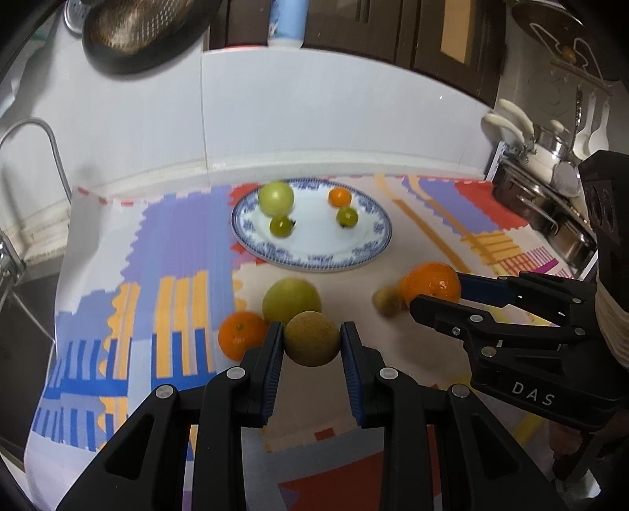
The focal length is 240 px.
1. If a portrait-mode effect kept the foreground crisp and blurred the background, which of the green apple or the small yellow-brown fruit @ 311,339 would end up blurrier?
the green apple
2. Suppose one were moved onto the camera's line of sight to the other, both keeping their distances. Which of the green apple or the small yellow-brown fruit @ 311,339 would do the blocking?
the small yellow-brown fruit
